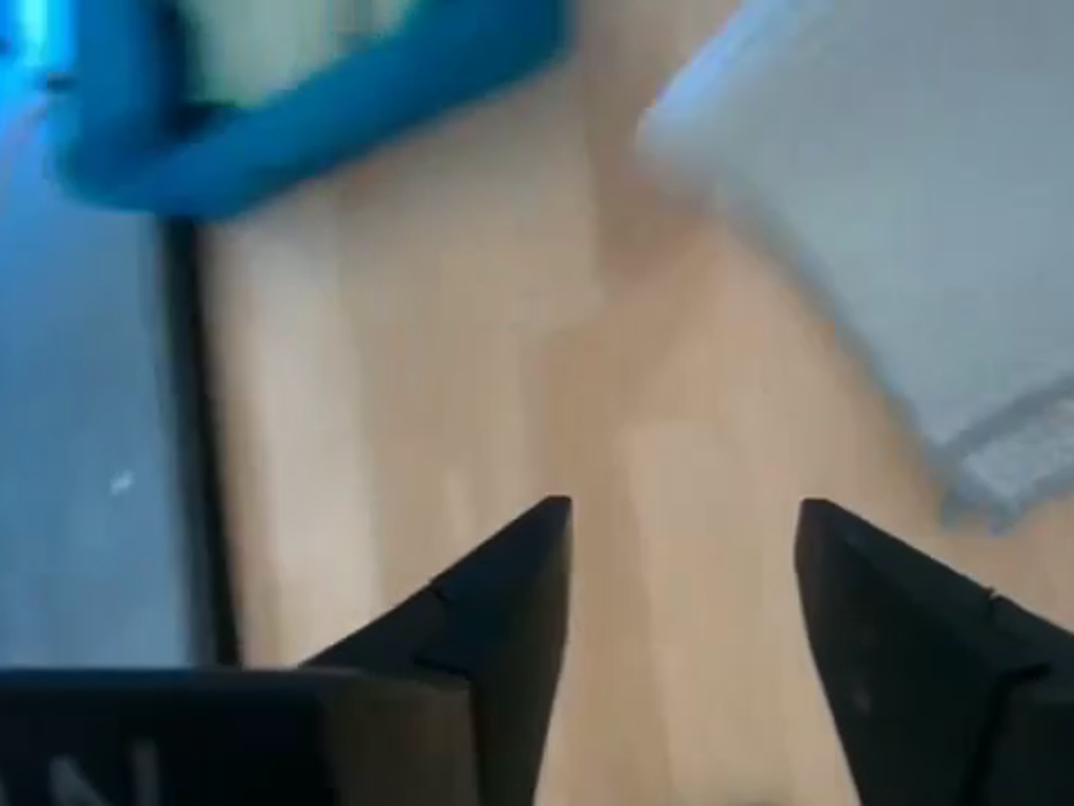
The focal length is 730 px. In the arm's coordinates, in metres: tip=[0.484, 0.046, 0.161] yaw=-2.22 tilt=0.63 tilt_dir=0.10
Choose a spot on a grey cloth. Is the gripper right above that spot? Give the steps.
Grey cloth: pixel (1030, 171)
Spot straight below the gripper: (861, 502)
Gap right in the picture: about 0.057 m
Gap up in the picture: about 0.106 m
Picture right, in the arm's axes = (cos(yaw), sin(yaw)) = (cos(-2.22), sin(-2.22)) = (-0.605, -0.797)
Picture up, in the arm's axes = (-sin(yaw), cos(yaw)) = (0.797, -0.605)
Move = gap right * picture right + gap up * picture up = 0.057 * (-0.605, -0.797) + 0.106 * (0.797, -0.605) = (0.050, -0.110) m
Goal = tip + move = (0.484, 0.046) + (0.050, -0.110) = (0.534, -0.064) m
Length of the move = sqrt(0.050^2 + (-0.110)^2) = 0.121 m
Lined up (within 0.02 m)? 0.121 >= 0.02, so no
